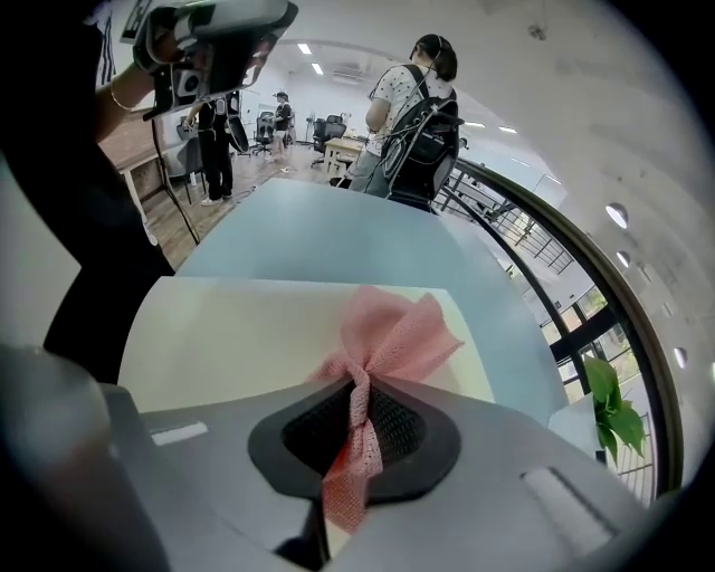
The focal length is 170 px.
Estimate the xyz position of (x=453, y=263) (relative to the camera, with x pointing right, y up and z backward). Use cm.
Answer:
(24.0, 6.7, -38.4)

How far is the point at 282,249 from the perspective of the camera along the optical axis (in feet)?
0.862

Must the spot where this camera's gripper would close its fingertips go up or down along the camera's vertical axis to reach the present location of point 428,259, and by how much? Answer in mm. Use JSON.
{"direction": "up", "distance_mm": 121}

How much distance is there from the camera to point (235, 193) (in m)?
1.897

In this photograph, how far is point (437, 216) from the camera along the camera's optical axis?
59.3 cm

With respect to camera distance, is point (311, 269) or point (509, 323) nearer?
point (311, 269)

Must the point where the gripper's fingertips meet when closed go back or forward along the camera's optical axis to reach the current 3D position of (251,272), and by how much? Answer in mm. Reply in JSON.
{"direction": "forward", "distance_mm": 112}

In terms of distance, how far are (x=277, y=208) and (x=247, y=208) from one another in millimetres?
69

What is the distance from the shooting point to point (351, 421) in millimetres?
91

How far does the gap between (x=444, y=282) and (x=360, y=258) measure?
0.177 metres

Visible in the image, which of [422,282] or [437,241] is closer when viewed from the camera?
[422,282]

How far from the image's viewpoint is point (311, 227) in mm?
322

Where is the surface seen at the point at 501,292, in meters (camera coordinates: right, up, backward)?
(0.387, -0.005, -0.371)

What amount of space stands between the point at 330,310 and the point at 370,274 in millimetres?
139

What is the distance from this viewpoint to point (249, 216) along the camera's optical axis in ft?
0.992

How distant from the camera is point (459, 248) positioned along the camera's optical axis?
1.488ft

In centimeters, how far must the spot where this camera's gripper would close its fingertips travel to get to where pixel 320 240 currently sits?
24.9

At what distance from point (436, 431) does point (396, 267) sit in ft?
0.916

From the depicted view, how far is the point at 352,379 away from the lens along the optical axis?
0.098 metres

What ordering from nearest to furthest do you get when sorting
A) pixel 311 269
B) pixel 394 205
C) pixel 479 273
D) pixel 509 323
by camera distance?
pixel 311 269, pixel 509 323, pixel 479 273, pixel 394 205

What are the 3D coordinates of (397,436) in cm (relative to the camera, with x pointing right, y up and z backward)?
(2.1, -7.4, -6.9)

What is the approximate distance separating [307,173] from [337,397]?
3710mm

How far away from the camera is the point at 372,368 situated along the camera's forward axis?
11.0 cm

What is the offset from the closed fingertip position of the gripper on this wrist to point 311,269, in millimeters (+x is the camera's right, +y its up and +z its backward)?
(-61, 84, -144)

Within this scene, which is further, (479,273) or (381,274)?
(479,273)

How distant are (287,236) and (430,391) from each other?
0.307 meters

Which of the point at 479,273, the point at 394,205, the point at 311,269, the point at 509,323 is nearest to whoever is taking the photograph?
the point at 311,269
